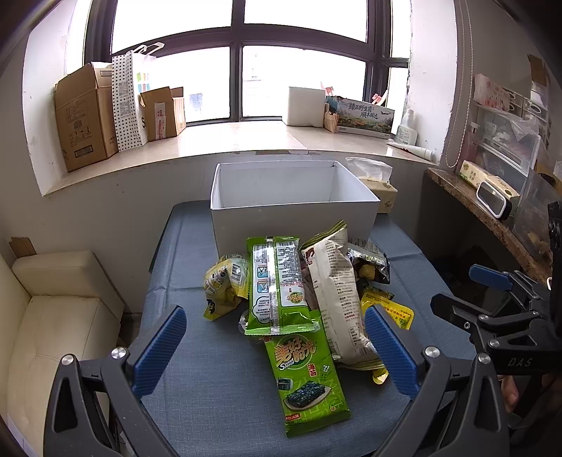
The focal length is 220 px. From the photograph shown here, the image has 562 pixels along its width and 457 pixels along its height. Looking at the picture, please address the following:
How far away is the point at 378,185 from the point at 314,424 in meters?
0.530

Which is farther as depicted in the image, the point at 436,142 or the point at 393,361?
the point at 436,142

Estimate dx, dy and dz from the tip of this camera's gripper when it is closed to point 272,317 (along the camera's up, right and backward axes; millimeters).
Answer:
(-51, -6, -112)

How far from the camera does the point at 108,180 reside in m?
0.454

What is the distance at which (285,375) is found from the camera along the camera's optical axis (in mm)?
209

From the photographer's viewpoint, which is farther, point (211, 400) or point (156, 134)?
point (156, 134)

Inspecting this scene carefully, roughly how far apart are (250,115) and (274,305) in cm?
100.8

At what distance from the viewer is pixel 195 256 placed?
398mm

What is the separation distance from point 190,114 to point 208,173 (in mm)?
619

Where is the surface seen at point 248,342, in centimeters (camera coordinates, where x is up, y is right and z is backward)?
(-13.6, -4.0, -27.5)

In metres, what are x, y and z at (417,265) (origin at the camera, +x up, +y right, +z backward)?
(-0.047, 0.303, -0.395)

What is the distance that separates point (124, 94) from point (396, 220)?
44.99 inches

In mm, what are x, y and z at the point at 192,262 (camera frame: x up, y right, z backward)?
(-35, -160, -385)

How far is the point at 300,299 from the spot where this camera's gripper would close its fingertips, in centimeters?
13.0

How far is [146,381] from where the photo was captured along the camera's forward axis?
61 mm

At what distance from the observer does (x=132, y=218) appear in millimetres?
547

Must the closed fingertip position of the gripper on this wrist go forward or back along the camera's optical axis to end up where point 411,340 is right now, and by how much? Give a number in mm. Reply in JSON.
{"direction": "back", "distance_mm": 57}

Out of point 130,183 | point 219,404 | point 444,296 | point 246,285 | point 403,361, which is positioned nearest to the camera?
point 403,361

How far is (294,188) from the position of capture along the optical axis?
524 millimetres

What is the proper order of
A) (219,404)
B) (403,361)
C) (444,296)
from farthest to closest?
(219,404)
(444,296)
(403,361)

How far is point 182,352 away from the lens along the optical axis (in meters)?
0.251

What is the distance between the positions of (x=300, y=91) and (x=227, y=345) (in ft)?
2.961

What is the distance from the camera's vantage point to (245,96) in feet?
2.856

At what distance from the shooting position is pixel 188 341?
26.6cm

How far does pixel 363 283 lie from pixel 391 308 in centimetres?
6.5

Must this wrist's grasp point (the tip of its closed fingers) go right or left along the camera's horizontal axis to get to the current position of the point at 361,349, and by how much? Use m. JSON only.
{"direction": "right", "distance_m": 0.093}

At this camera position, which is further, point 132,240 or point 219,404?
point 132,240
